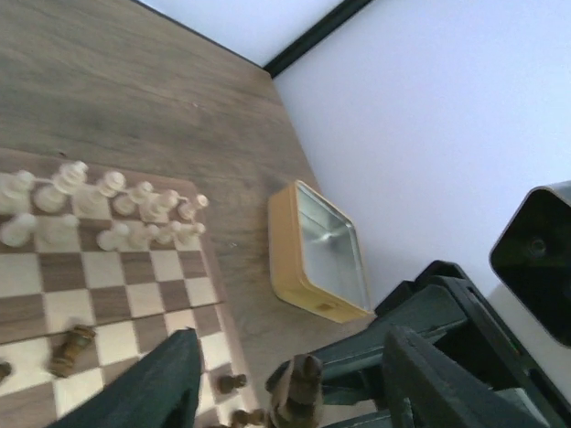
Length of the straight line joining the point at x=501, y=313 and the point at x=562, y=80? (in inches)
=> Somewhere around 25.2 inches.
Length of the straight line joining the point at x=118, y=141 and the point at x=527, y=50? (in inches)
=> Somewhere around 26.7 inches.
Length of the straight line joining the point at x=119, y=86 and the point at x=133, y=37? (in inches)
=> Somewhere around 4.3 inches.
